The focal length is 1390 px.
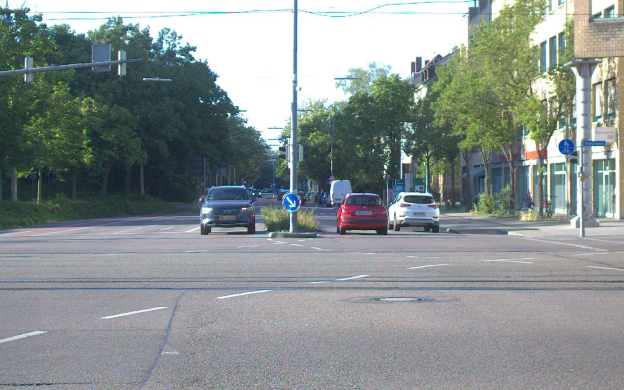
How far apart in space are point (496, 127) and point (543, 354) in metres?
66.0

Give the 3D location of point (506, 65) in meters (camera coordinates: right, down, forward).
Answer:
(9.47, -6.29, 67.95)

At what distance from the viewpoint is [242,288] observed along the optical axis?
19185 mm

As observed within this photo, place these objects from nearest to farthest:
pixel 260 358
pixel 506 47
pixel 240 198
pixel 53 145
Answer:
pixel 260 358, pixel 240 198, pixel 506 47, pixel 53 145

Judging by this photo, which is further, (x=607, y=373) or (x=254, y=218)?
(x=254, y=218)

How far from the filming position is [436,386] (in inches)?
383

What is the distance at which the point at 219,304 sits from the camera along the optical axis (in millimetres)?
16483

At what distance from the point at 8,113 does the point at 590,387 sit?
69.5 meters

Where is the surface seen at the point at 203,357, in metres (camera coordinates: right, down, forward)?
(-0.89, 1.32, 11.41)

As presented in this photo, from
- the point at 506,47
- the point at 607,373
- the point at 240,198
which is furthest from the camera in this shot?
the point at 506,47

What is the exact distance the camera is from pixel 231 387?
973 centimetres

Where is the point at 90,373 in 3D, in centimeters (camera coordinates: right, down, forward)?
(-167, 134, 1049)

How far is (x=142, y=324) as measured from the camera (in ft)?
46.0

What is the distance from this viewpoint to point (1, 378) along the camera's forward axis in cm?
1030

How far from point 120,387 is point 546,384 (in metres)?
3.01

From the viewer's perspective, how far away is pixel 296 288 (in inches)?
752

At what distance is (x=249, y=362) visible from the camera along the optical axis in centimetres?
1107

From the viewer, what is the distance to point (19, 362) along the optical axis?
11154mm

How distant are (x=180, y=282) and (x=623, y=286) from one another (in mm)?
6311

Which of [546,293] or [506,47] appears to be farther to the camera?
[506,47]

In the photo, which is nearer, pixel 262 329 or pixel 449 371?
pixel 449 371

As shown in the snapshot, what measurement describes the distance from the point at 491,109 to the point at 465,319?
6482 centimetres

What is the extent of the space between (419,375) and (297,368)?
0.99 meters
